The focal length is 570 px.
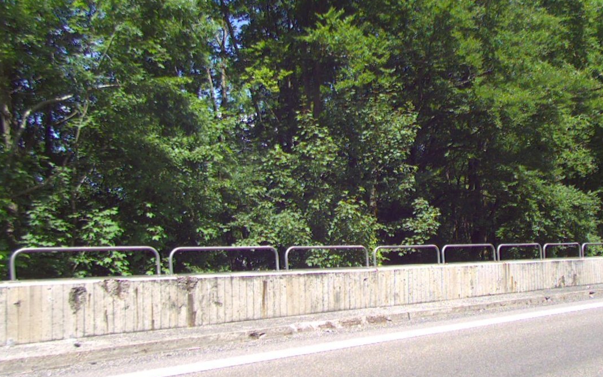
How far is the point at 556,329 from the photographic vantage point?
28.2ft

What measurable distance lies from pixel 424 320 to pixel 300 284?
2.15 m

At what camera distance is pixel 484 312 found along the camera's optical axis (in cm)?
1030

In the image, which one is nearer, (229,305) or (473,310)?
(229,305)

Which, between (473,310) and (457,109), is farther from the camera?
(457,109)

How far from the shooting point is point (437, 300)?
1085 centimetres

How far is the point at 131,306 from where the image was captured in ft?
24.2

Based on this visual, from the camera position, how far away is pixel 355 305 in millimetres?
9807

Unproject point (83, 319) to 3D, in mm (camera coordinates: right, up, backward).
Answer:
(-2719, -1572, -7015)

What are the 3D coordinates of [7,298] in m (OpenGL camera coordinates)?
(-3.38, -1.22, -6.49)

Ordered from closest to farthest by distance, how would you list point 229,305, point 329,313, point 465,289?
point 229,305 → point 329,313 → point 465,289

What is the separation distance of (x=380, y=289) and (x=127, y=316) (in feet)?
15.5

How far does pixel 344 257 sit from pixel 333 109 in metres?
4.05

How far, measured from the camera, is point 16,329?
21.3ft

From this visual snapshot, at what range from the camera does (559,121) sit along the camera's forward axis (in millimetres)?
25038

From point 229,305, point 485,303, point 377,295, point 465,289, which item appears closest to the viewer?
point 229,305

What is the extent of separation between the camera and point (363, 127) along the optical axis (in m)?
18.5

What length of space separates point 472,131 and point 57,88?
16.9 metres

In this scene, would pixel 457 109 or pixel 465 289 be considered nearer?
pixel 465 289

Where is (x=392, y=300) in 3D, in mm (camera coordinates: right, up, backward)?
(1701, -2011, -10413)

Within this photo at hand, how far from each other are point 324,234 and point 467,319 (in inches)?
379

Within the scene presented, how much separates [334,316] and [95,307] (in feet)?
11.8

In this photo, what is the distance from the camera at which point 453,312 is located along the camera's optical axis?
33.5ft
